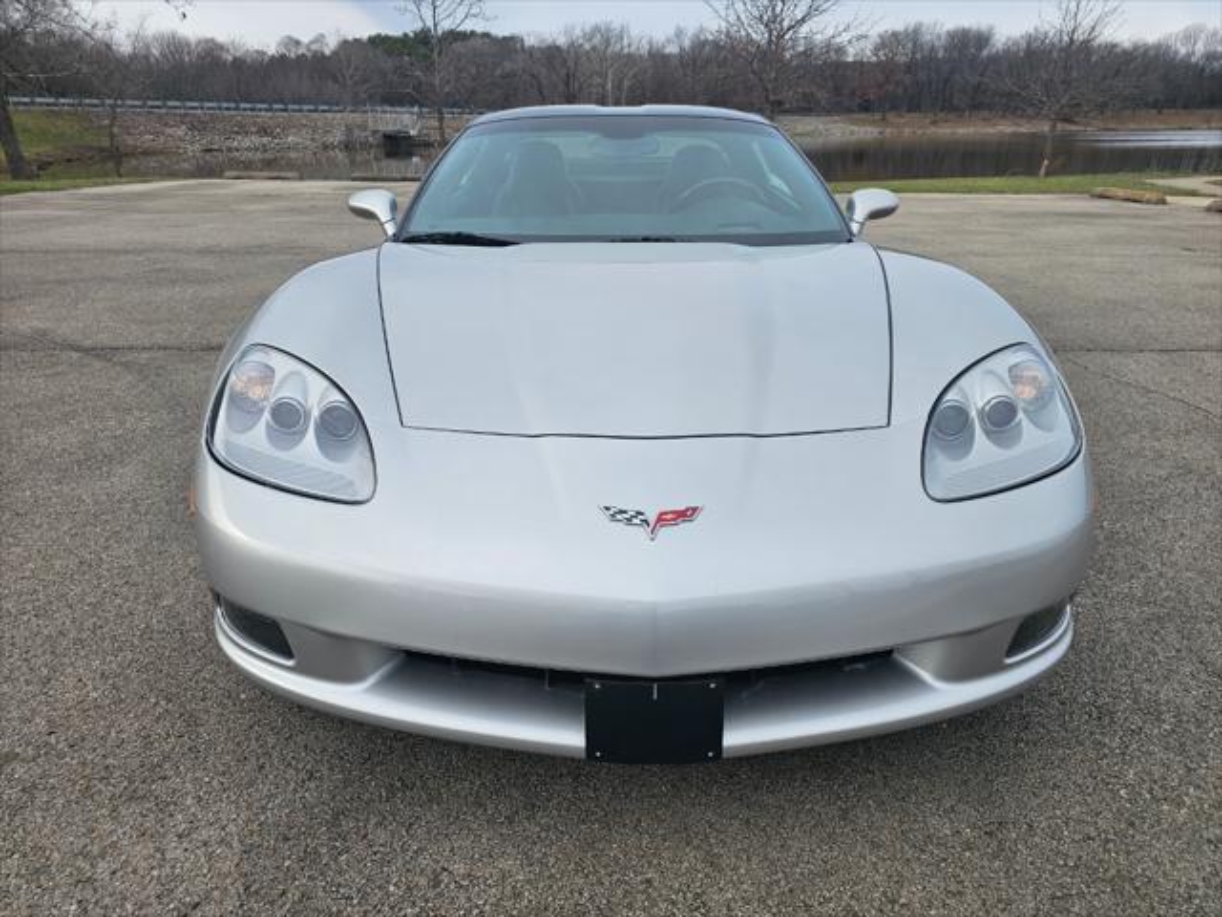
> what is distance of the headlight lens near (291, 428) to the camera
Options: 7.82 meters | 1.16 meters | 4.14 meters | 2.19 meters
2.19 meters
> which is larger the front bumper near (646, 597) or the front grille opening near (579, 677)
Options: the front bumper | the front grille opening
the front bumper
> Looking at this picture, how long is the lower front spoiler?
Options: 0.18 meters | 0.75 meters | 0.36 meters | 1.55 meters
1.55 meters
> What's the biggest dimension of the car hood?
Options: 1.13 meters | 0.52 meters
1.13 meters
> length the car's front end please
Options: 1.05 meters | 2.82 meters | 1.73 meters | 0.64 meters
1.73 meters
